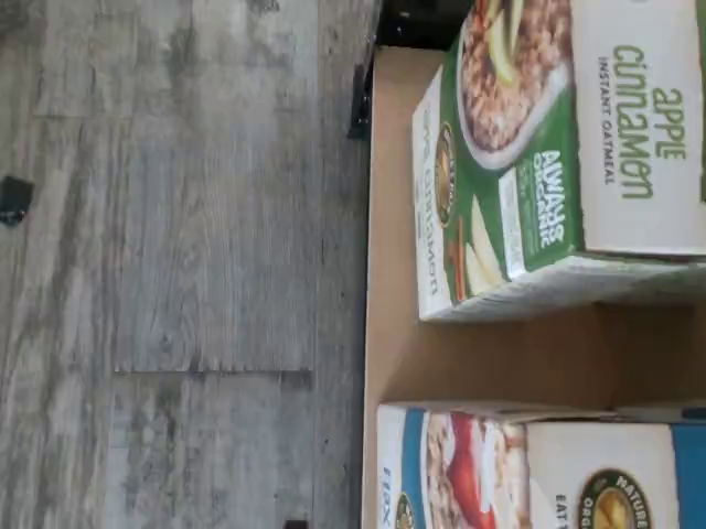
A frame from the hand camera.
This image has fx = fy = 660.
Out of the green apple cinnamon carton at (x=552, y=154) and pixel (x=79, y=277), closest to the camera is the green apple cinnamon carton at (x=552, y=154).
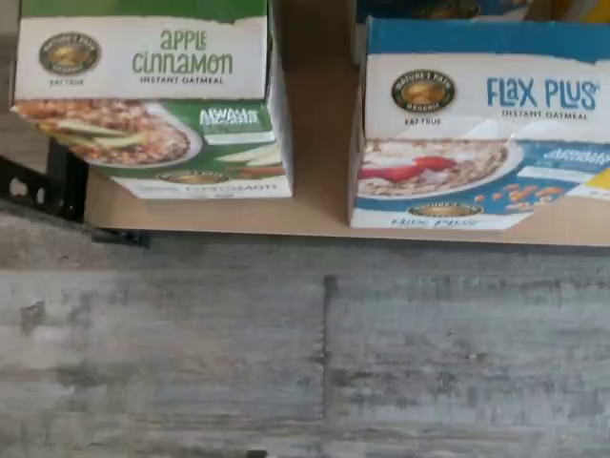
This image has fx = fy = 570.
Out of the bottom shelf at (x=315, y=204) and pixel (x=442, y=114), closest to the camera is pixel (x=442, y=114).
